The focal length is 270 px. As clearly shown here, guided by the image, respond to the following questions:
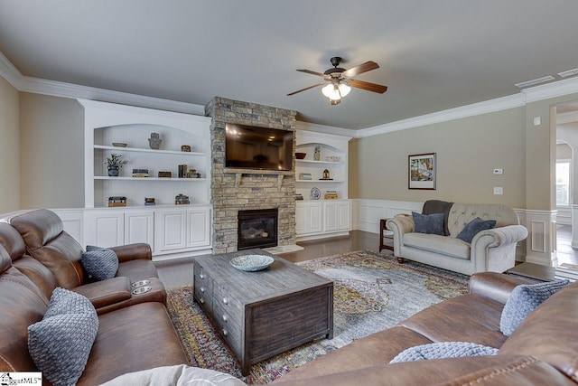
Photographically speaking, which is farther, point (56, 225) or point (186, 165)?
point (186, 165)

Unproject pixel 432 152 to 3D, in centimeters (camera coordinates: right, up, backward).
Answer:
(300, 85, -560)

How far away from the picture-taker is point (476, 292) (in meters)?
1.87

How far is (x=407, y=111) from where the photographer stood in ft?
17.6

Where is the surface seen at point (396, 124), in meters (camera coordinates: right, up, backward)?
(2.49, 1.60, -6.23)

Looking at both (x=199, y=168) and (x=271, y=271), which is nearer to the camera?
(x=271, y=271)

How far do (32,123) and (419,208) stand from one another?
694cm

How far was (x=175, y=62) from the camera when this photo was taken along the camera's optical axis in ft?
10.8

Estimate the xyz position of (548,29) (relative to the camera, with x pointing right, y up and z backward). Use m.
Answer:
(2.46, 1.55, -2.54)

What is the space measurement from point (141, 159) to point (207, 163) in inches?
43.0

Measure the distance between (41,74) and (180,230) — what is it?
9.29 feet

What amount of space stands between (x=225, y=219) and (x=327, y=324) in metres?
3.04

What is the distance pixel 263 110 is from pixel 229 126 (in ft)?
2.52

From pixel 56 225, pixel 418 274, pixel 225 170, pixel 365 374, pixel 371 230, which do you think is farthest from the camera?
pixel 371 230

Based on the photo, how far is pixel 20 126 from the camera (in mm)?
3773

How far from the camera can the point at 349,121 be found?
20.3 ft

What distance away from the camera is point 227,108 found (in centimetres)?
470

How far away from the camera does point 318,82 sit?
3.91 m

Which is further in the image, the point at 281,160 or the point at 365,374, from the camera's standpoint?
the point at 281,160

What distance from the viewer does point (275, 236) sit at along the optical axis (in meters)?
5.28

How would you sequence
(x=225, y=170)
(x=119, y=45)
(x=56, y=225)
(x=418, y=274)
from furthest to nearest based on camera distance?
(x=225, y=170)
(x=418, y=274)
(x=119, y=45)
(x=56, y=225)

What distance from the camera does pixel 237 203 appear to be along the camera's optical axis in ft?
15.9

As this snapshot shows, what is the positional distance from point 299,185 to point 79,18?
481 cm
